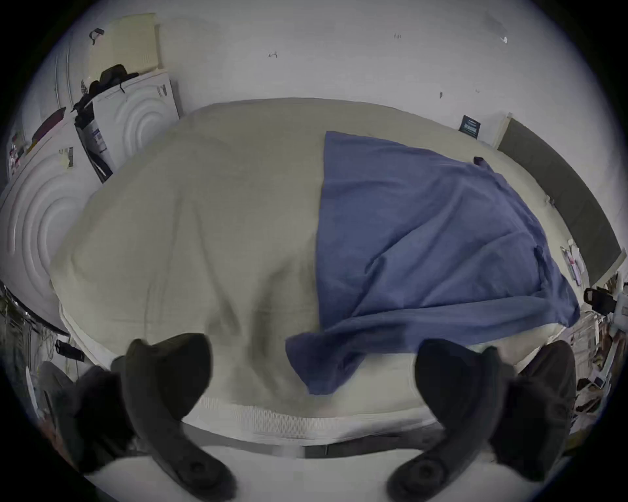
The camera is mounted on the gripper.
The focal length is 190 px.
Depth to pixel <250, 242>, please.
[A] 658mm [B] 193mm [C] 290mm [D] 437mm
[B]
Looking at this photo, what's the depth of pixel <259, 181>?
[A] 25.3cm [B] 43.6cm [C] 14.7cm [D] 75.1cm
[A]
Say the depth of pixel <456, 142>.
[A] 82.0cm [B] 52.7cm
[B]
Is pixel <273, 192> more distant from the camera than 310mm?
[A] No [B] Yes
[A]
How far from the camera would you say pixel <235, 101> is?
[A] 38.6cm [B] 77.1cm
[B]
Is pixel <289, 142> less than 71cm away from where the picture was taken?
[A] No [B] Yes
[B]
